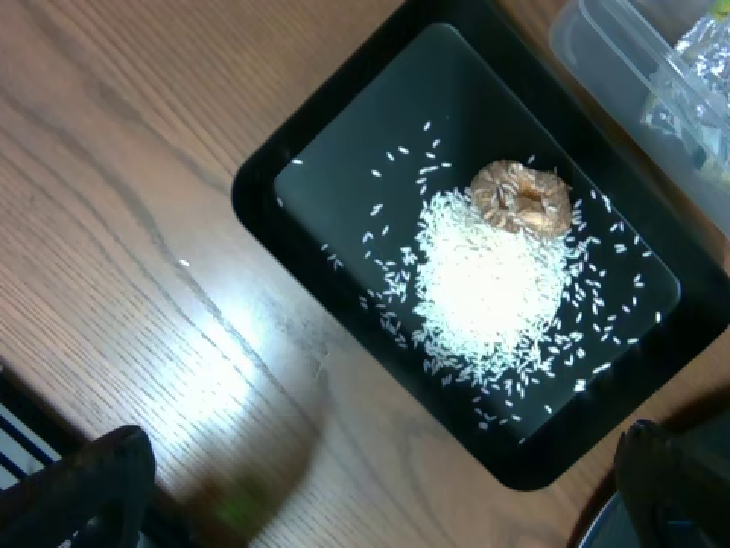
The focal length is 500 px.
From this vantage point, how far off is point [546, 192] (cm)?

Close to 29.7 cm.

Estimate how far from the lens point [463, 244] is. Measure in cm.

Somewhere near 31.9 cm.

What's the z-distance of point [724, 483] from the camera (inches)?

Point [724, 483] sits about 2.6 in away.

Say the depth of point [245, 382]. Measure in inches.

Depth: 13.6 in.

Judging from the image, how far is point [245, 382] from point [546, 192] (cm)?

Estimated: 23.5 cm.

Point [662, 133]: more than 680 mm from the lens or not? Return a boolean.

false

